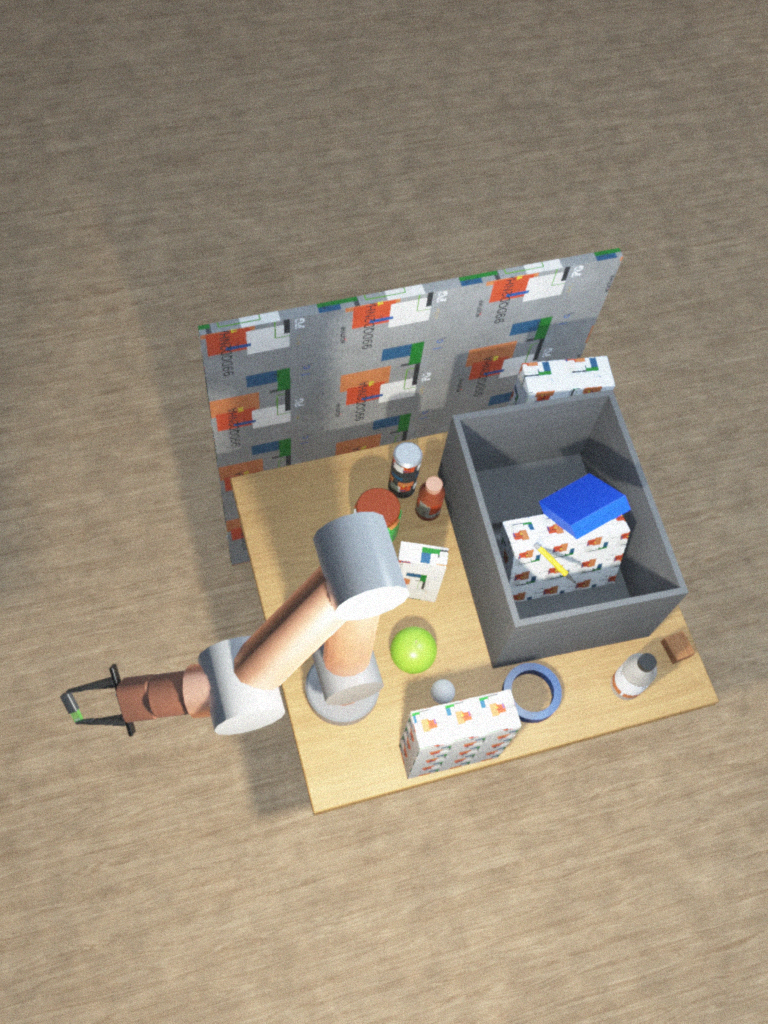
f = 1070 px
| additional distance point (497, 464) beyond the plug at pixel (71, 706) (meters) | 0.55 |
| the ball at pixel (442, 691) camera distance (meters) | 1.84 |
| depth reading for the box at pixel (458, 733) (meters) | 1.63 |
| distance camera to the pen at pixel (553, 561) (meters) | 1.82 |
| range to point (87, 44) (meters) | 3.40 |
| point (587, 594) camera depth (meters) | 1.98 |
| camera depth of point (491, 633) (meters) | 1.87 |
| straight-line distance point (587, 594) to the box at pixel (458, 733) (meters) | 0.47 |
